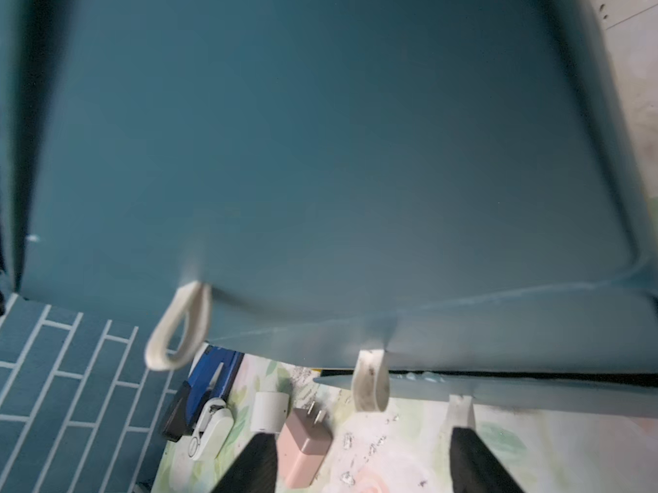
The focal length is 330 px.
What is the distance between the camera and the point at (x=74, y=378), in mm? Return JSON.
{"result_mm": 559}
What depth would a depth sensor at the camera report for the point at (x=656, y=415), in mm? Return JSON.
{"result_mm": 134}
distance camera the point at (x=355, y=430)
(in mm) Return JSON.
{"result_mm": 269}
